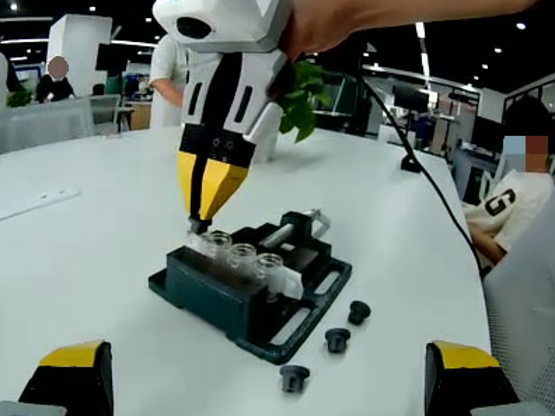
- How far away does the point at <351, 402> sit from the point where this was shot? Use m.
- 0.151 m
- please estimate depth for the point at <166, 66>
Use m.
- 1.279 m
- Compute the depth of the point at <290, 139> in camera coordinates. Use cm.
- 119.3 cm
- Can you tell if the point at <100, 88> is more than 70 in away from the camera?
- yes
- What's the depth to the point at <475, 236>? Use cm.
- 82.5 cm
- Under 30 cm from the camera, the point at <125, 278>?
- yes
